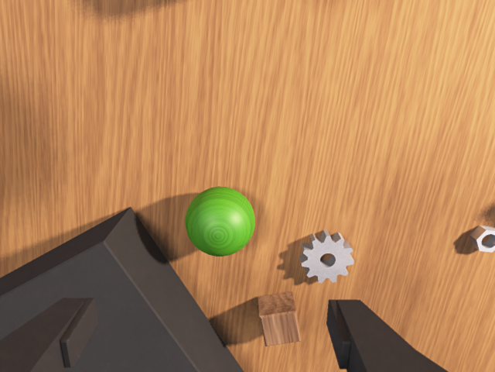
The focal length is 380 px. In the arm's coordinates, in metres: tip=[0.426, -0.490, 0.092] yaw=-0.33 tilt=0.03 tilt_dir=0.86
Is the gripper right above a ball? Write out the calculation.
Ball: pixel (220, 221)
Spot straight below the gripper: (223, 222)
Error right in the picture ≈ -0.001 m
Error up in the picture ≈ 0.001 m
Picture right, in the arm's axes = (cos(yaw), sin(yaw)) = (cos(-0.33), sin(-0.33)) = (0.946, -0.324)
Picture up, in the arm's axes = (-sin(yaw), cos(yaw)) = (0.324, 0.946)
Move = error right × picture right + error up × picture up = -0.001 × (0.946, -0.324) + 0.001 × (0.324, 0.946) = (-0.001, 0.001) m
New position = tip + move = (0.426, -0.490) + (-0.001, 0.001) = (0.425, -0.489) m
Length of the move = √((-0.001)² + 0.001²) = 0.001 m
Lined up (within 0.02 m)? 0.001 < 0.02, so yes
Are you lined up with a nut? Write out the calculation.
Nut: pixel (480, 235)
Spot straight below the gripper: (223, 222)
Error right in the picture ≈ 0.142 m
Error up in the picture ≈ -0.018 m
Picture right, in the arm's axes = (cos(yaw), sin(yaw)) = (cos(-0.33), sin(-0.33)) = (0.946, -0.324)
Picture up, in the arm's axes = (-sin(yaw), cos(yaw)) = (0.324, 0.946)
Move = error right × picture right + error up × picture up = 0.142 × (0.946, -0.324) + (-0.018) × (0.324, 0.946) = (0.128, -0.063) m
New position = tip + move = (0.426, -0.490) + (0.128, -0.063) = (0.554, -0.553) m
Length of the move = √(0.128² + (-0.063)²) = 0.143 m
Lined up (within 0.02 m)? 0.143 ≥ 0.02, so no
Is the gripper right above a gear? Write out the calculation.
Gear: pixel (322, 248)
Spot straight below the gripper: (223, 222)
Error right in the picture ≈ 0.053 m
Error up in the picture ≈ -0.026 m
Picture right, in the arm's axes = (cos(yaw), sin(yaw)) = (cos(-0.33), sin(-0.33)) = (0.946, -0.324)
Picture up, in the arm's axes = (-sin(yaw), cos(yaw)) = (0.324, 0.946)
Move = error right × picture right + error up × picture up = 0.053 × (0.946, -0.324) + (-0.026) × (0.324, 0.946) = (0.042, -0.042) m
New position = tip + move = (0.426, -0.490) + (0.042, -0.042) = (0.468, -0.532) m
Length of the move = √(0.042² + (-0.042)²) = 0.059 m
Lined up (within 0.02 m)? 0.059 ≥ 0.02, so no
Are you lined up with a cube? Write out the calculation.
Cube: pixel (278, 318)
Spot straight below the gripper: (223, 222)
Error right in the picture ≈ 0.029 m
Error up in the picture ≈ -0.063 m
Picture right, in the arm's axes = (cos(yaw), sin(yaw)) = (cos(-0.33), sin(-0.33)) = (0.946, -0.324)
Picture up, in the arm's axes = (-sin(yaw), cos(yaw)) = (0.324, 0.946)
Move = error right × picture right + error up × picture up = 0.029 × (0.946, -0.324) + (-0.063) × (0.324, 0.946) = (0.007, -0.069) m
New position = tip + move = (0.426, -0.490) + (0.007, -0.069) = (0.433, -0.559) m
Length of the move = √(0.007² + (-0.069)²) = 0.069 m
Lined up (within 0.02 m)? 0.069 ≥ 0.02, so no
